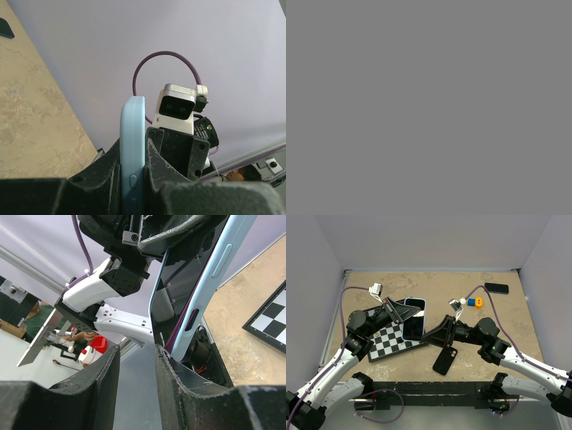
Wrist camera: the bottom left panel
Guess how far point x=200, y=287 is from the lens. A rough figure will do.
11 centimeters.

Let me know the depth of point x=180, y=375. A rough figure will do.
9 centimeters.

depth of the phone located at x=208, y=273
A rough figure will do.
10 centimeters.

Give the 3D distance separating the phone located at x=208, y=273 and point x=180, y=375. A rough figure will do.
5 centimeters.

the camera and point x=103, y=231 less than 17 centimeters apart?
No.

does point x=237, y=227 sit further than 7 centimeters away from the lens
Yes.

